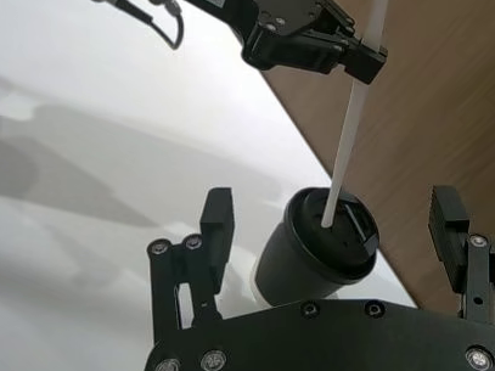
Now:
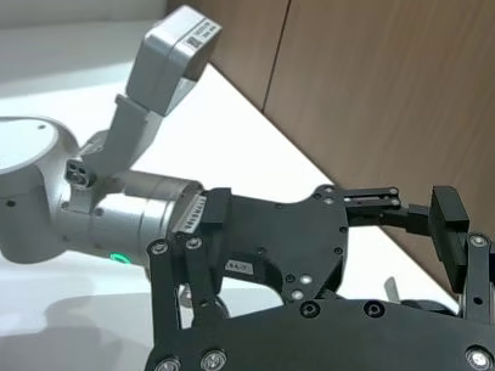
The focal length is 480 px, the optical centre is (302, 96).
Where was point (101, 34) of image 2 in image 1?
out of view
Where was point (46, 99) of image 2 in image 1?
out of view
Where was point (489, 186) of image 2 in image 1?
[423, 119]
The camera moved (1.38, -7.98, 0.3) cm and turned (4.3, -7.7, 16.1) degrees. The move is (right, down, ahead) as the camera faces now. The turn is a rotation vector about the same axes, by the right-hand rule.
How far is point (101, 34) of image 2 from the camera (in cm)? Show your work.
Match in image 1: out of view, so can't triangulate
Depth ≈ 89.1 cm
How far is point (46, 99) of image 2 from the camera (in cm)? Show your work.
Match in image 1: out of view, so can't triangulate
Depth ≈ 69.2 cm
